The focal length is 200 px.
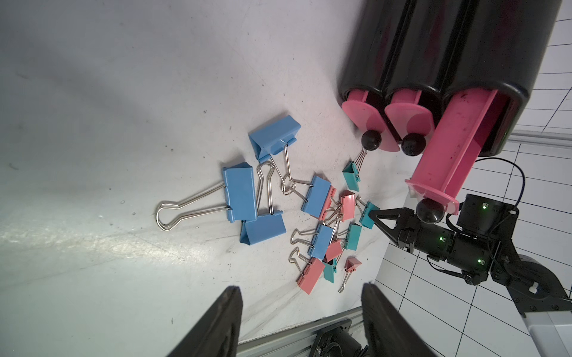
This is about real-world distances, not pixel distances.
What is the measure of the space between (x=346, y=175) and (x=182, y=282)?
0.889 ft

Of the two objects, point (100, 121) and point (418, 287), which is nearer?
point (100, 121)

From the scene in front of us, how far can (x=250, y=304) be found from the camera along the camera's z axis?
0.257 m

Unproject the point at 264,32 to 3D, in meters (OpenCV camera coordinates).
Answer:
(-0.026, -0.121, 0.176)

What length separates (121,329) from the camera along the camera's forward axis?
5.98 inches

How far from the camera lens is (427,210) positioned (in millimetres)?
245

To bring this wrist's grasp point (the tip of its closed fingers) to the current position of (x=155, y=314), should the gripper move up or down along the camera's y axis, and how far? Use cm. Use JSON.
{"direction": "down", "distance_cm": 5.7}

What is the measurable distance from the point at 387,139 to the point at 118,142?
0.328m

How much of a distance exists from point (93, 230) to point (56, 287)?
0.035 m

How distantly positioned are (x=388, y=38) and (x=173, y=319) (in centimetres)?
35.8

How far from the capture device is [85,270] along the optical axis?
0.418 feet

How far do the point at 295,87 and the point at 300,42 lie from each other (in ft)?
0.136

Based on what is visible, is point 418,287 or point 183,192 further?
point 418,287

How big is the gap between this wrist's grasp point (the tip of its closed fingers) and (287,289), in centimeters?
24.5

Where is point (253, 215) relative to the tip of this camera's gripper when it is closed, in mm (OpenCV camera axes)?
(-40, -17, 102)

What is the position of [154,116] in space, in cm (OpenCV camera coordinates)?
(-9.3, -3.9, 13.3)

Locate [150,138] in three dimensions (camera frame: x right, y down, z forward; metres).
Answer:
(-0.097, -0.025, 0.135)

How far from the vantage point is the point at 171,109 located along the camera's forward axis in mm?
140

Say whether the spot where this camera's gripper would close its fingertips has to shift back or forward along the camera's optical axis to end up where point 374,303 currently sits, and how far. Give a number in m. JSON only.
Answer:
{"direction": "back", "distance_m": 0.017}

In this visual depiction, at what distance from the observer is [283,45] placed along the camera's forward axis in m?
0.194

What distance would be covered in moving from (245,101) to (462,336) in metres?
0.865

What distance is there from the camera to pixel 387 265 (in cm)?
78.0

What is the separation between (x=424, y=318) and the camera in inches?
26.25

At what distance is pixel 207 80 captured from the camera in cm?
15.1

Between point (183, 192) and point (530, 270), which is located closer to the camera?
point (183, 192)

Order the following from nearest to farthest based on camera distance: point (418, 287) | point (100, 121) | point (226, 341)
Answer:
point (226, 341), point (100, 121), point (418, 287)

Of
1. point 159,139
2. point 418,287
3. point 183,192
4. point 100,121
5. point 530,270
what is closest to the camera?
point 100,121
